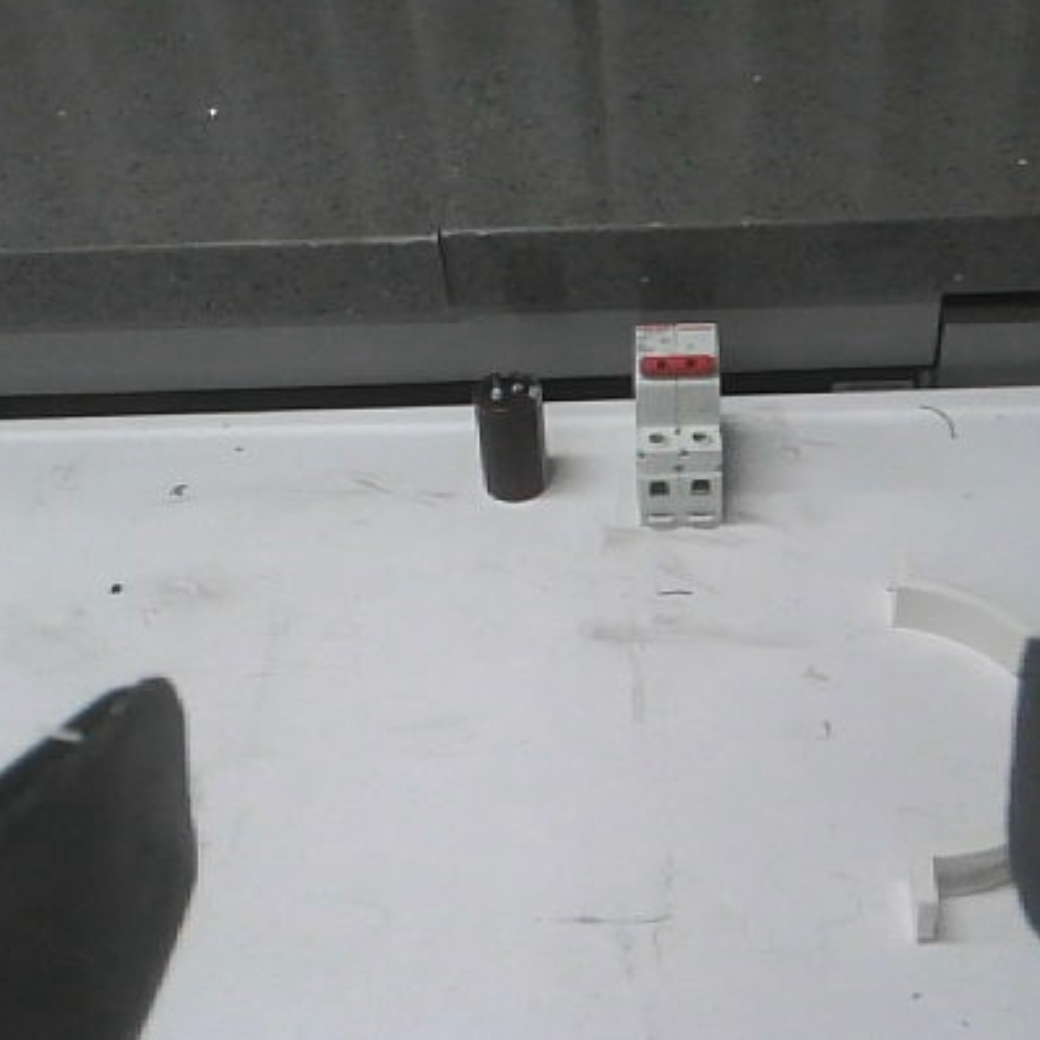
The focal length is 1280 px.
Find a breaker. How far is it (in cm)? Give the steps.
Position in the image: (676, 426)
Opposite edges: (676, 323), (681, 524)
Size in the image = sqrt((681 - 676)^2 + (524 - 323)^2) = 201 px
Actual size ≈ 8.4 cm
Depth = focal length * actual size / size in the image = 1280 * 8.4 / 201 = 53.5 cm
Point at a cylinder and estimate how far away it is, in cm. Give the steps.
Position in the image: (512, 436)
Opposite edges: (507, 375), (514, 500)
Size in the image = sqrt((514 - 507)^2 + (500 - 375)^2) = 125 px
Actual size ≈ 5.7 cm
Depth = focal length * actual size / size in the image = 1280 * 5.7 / 125 = 58.4 cm
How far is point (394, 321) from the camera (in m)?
0.604
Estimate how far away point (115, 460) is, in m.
0.612
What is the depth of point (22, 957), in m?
0.086
